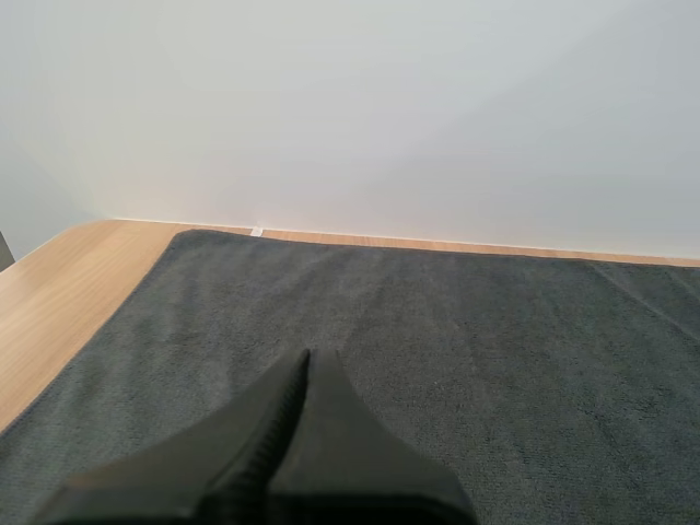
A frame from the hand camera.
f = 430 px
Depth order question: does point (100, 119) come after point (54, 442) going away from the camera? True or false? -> True
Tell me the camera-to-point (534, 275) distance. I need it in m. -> 0.430 m
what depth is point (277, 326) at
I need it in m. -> 0.342 m
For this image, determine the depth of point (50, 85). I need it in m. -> 0.430 m
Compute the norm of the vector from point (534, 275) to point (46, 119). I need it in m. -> 0.538 m
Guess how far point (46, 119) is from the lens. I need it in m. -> 0.449 m
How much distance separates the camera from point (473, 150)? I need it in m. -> 0.436 m
